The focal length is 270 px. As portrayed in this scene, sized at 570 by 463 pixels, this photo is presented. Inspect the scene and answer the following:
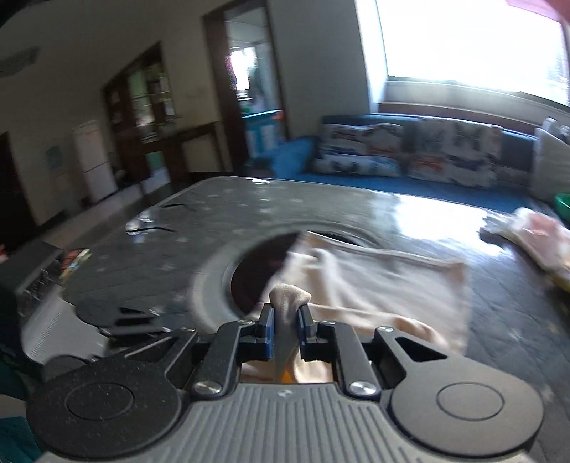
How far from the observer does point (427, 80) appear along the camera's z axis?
2033mm

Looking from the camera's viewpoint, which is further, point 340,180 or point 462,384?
point 340,180

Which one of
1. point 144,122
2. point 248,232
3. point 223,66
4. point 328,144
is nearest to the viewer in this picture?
point 248,232

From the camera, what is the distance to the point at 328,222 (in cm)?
54.2

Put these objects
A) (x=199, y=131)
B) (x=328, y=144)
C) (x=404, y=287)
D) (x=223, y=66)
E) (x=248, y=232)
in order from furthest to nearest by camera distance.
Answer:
(x=199, y=131)
(x=223, y=66)
(x=328, y=144)
(x=248, y=232)
(x=404, y=287)

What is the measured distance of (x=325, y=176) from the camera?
177.5 cm

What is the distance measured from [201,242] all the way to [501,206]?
1.584 m

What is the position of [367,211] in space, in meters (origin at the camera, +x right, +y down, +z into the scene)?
(0.178, -0.078, 0.556)

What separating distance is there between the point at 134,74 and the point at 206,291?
4633mm

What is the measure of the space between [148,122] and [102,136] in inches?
53.30

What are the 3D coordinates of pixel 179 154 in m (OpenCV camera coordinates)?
(-1.462, -1.259, 3.243)

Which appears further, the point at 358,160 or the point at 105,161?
the point at 105,161

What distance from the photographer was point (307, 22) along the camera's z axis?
5.507 feet

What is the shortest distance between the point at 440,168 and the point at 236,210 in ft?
5.014

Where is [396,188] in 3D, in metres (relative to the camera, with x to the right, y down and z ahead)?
(0.678, -0.362, 1.500)

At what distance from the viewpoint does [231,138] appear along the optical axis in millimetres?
2974

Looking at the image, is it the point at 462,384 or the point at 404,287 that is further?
the point at 404,287

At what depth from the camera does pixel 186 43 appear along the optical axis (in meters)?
2.388

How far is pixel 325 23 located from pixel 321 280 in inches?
90.65

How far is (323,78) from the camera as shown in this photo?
6.336ft

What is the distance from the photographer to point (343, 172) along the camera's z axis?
5.790ft

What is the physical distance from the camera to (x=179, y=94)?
9.585 ft

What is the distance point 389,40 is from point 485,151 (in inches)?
67.08
